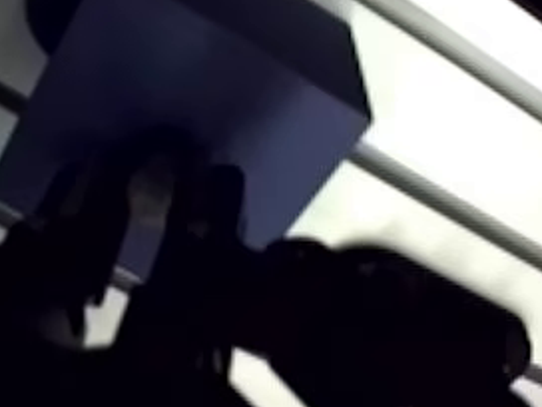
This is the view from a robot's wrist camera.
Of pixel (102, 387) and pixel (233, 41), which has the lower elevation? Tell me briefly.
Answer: Pixel (233, 41) is lower.
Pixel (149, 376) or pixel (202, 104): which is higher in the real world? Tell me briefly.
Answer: Pixel (149, 376) is higher.
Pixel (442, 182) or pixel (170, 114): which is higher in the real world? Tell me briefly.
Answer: Pixel (170, 114) is higher.
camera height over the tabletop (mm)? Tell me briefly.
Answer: The camera is at 235 millimeters.
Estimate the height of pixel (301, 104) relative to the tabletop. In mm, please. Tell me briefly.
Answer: It's 70 millimeters up.
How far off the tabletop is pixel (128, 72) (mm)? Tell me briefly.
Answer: It's 71 millimeters up.
